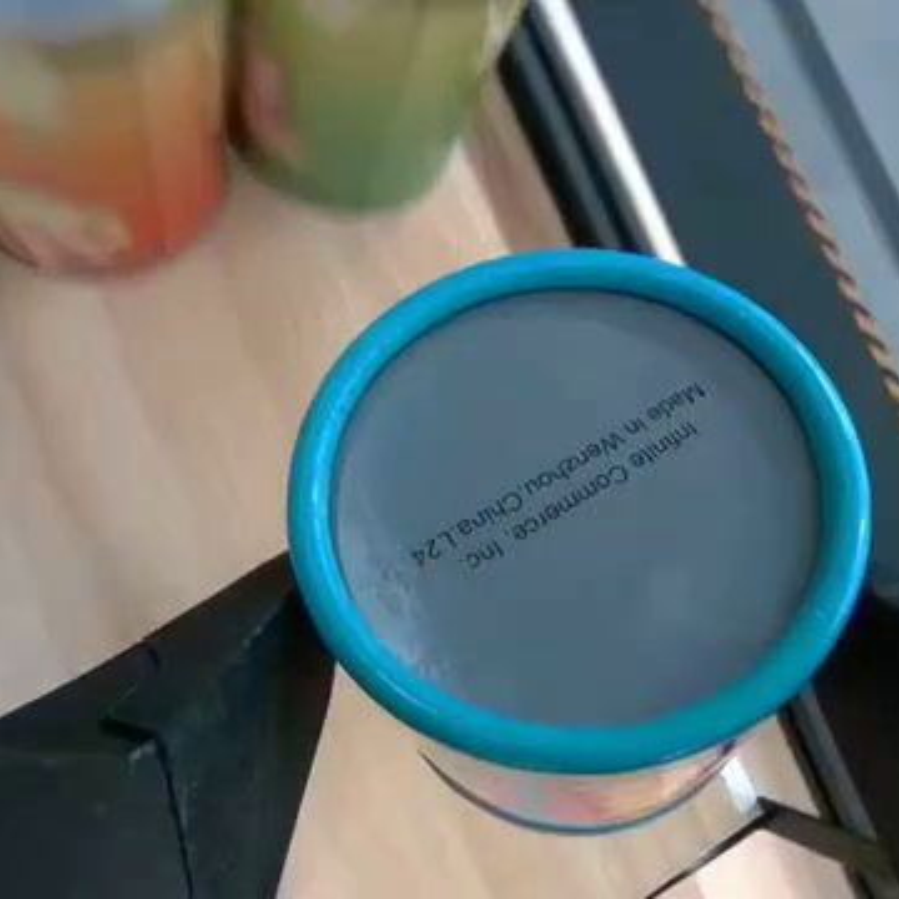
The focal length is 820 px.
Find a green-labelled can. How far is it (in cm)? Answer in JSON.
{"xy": [363, 71], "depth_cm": 17.1}
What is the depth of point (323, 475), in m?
0.087
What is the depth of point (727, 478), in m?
0.088
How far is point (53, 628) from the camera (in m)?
0.192
